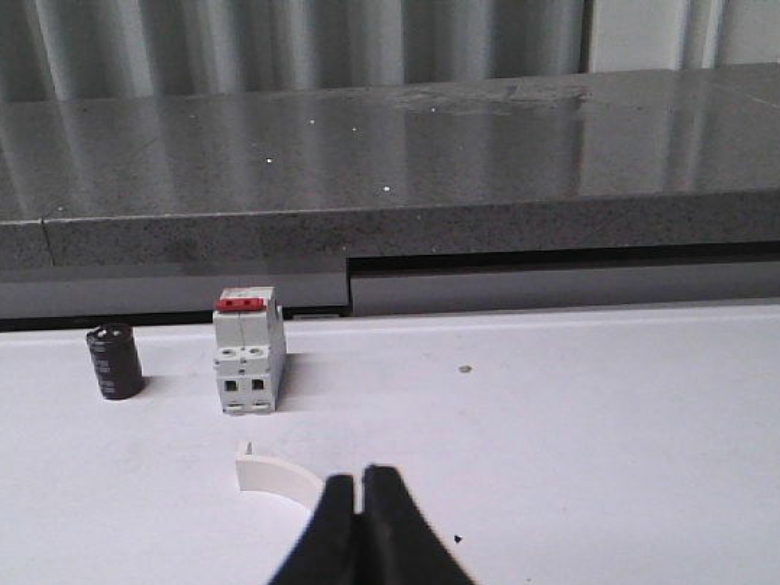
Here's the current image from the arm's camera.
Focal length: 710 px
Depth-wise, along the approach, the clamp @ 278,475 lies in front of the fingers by 0.242 metres.
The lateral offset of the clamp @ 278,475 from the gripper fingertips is 0.048 metres left.
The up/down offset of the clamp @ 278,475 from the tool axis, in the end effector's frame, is 0.142 metres down.
